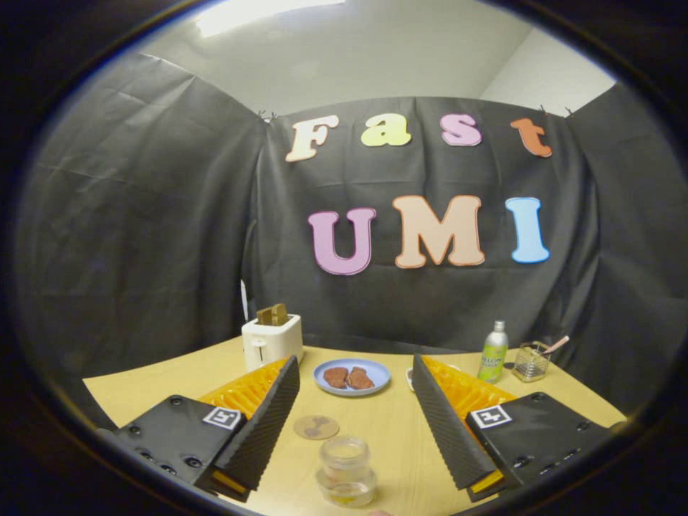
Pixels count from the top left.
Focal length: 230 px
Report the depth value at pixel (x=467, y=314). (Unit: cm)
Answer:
73.9
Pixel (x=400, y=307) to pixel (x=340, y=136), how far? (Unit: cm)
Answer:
91.1
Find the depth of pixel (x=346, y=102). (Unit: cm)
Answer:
98.4
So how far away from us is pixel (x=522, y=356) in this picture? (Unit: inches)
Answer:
16.8
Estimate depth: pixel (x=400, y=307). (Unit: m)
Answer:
0.840
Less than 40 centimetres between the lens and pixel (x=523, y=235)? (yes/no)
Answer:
no
